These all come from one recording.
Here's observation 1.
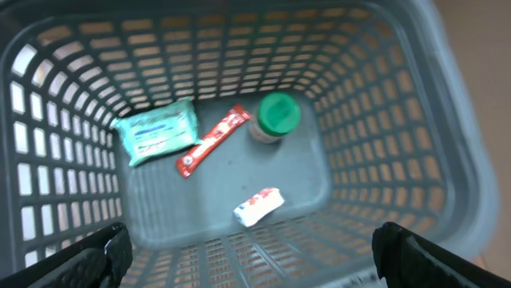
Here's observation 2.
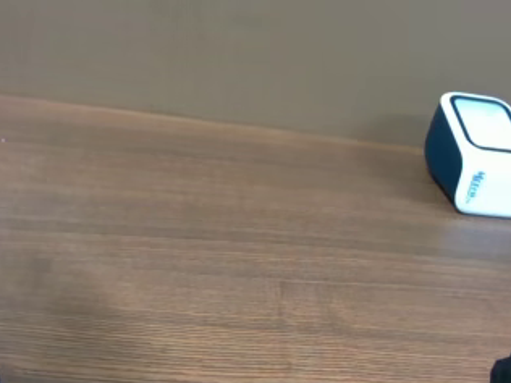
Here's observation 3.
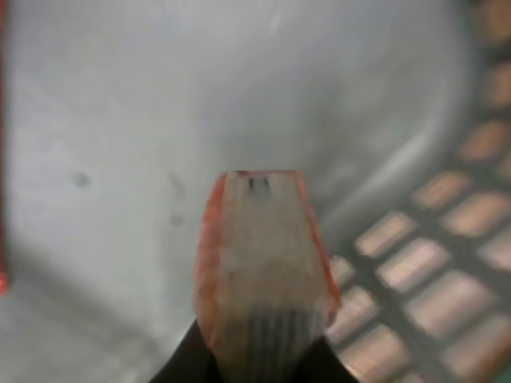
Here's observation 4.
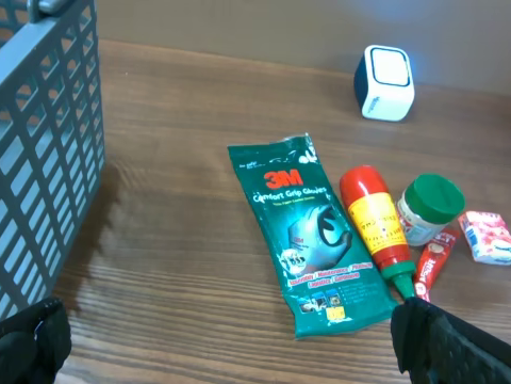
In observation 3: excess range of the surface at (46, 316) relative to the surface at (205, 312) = 11.3 centimeters
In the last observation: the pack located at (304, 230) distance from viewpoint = 45.2 centimeters
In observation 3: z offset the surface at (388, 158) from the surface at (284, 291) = 9.9 centimeters
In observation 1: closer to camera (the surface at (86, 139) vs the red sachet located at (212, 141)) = the surface at (86, 139)
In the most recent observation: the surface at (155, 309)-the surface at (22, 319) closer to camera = the surface at (22, 319)
